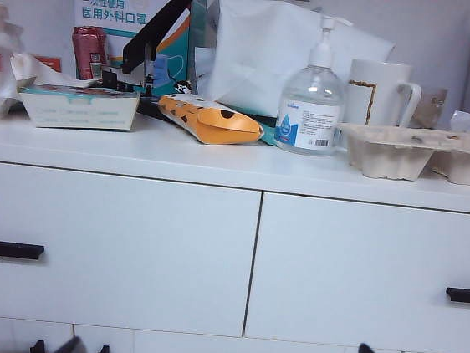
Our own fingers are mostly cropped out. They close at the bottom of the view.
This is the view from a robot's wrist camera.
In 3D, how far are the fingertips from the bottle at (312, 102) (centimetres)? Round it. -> 41 centimeters
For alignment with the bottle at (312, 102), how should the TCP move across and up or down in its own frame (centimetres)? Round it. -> right by 7 centimeters; down by 6 centimeters
